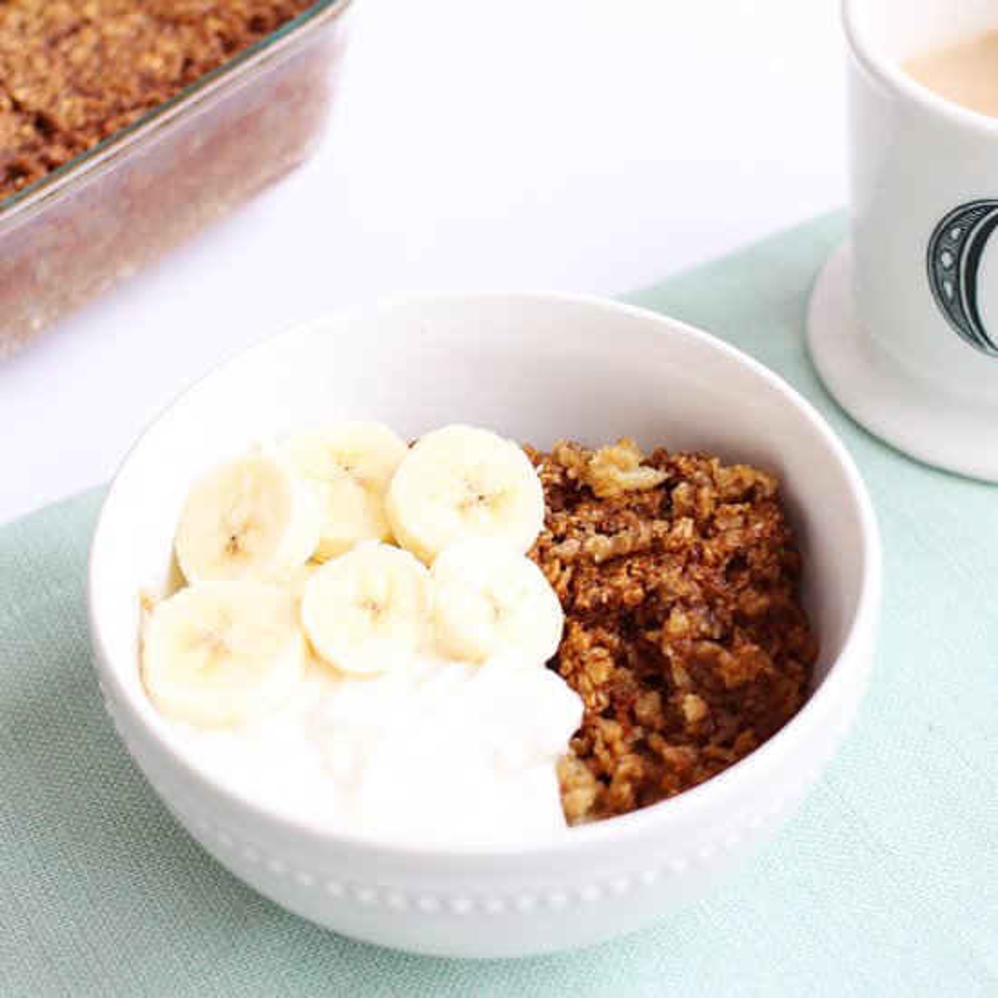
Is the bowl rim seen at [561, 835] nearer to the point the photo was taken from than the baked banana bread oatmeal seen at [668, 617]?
yes
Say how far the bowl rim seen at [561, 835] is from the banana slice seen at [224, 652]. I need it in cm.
That's roughly 8.1 cm.
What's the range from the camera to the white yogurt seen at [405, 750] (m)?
Its depth is about 0.438 m.
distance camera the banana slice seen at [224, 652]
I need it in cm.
It's roughly 45.1 cm from the lens.
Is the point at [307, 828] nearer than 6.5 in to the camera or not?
no
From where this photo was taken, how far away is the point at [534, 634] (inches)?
I'd estimate 18.3 in.
